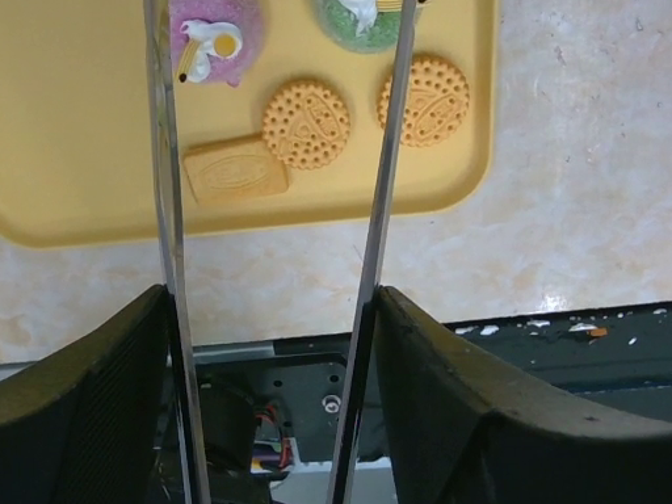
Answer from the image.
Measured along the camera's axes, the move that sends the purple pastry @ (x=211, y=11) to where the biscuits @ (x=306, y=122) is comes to 0.047 meters to the right, 0.046 meters down and 0.039 meters forward.
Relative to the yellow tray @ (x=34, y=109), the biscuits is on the right in the image.
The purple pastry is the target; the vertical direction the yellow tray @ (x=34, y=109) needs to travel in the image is up.
